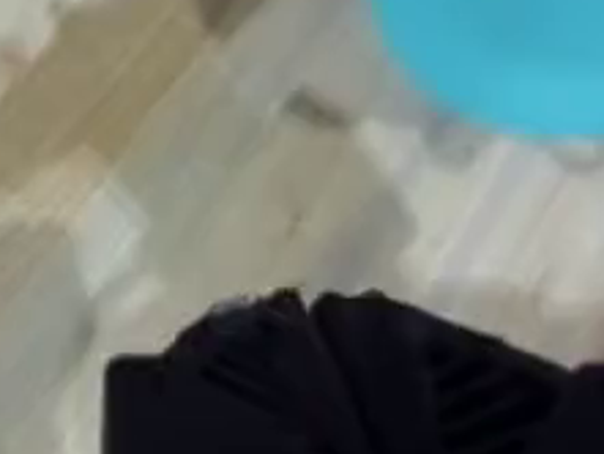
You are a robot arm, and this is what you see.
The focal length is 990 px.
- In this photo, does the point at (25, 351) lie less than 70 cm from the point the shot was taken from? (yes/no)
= yes
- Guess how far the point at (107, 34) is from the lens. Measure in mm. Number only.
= 341
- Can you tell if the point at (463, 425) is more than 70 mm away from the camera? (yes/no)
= yes
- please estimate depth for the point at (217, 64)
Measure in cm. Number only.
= 37.0
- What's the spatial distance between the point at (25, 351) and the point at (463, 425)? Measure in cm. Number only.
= 19.2
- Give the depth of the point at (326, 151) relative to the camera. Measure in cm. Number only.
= 40.4
